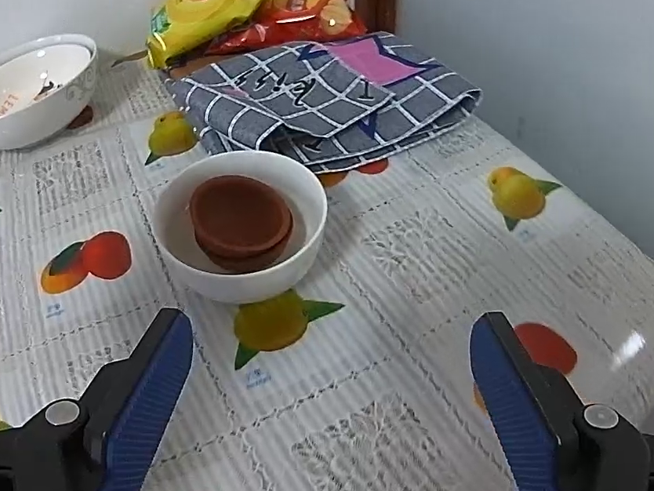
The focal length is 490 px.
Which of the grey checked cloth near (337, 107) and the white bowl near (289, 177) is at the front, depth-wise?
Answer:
white bowl
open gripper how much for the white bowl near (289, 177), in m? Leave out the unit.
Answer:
0.12
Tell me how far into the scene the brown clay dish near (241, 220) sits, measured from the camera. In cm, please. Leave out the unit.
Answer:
34
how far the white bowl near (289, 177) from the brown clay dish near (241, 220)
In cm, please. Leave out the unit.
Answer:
5
